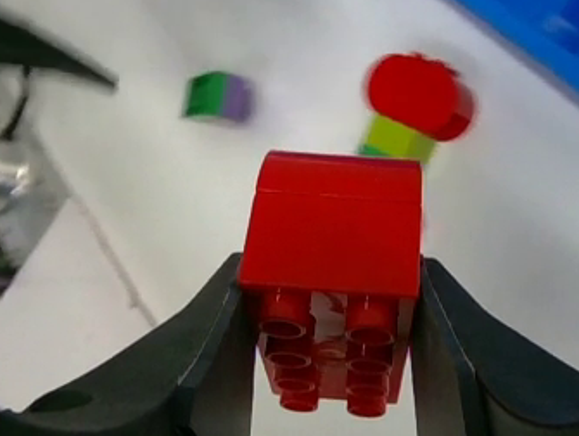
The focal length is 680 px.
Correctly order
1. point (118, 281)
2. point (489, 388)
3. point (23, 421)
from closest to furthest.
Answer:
point (23, 421)
point (489, 388)
point (118, 281)

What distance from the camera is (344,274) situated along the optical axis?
0.391 ft

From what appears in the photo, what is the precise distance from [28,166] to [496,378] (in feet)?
2.038

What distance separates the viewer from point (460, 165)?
0.395 metres

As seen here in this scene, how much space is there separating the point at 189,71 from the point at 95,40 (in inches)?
5.11

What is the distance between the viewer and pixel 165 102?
0.552 m

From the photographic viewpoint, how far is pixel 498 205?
37.9cm

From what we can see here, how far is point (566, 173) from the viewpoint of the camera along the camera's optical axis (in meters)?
0.358

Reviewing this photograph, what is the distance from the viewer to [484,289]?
0.379 metres

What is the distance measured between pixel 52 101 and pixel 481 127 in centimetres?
42.1

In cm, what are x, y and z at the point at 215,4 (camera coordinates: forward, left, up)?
(53.2, 5.8, 16.8)

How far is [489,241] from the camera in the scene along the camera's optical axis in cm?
37.9

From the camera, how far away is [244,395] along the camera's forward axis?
12.0 cm

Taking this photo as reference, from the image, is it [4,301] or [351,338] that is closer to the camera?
[351,338]

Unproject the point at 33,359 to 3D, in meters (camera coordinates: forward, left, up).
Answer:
(0.604, 0.216, -0.119)

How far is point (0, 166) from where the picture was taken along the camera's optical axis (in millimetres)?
631

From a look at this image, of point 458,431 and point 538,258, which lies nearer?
point 458,431

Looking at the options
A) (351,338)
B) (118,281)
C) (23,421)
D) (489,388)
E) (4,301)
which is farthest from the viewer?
(4,301)

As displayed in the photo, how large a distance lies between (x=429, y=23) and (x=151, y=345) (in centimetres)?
36.5

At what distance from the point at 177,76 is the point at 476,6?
11.68 inches

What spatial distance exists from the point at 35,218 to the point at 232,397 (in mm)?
560

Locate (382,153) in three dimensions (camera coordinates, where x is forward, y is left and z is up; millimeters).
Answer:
(393, -55, 38)
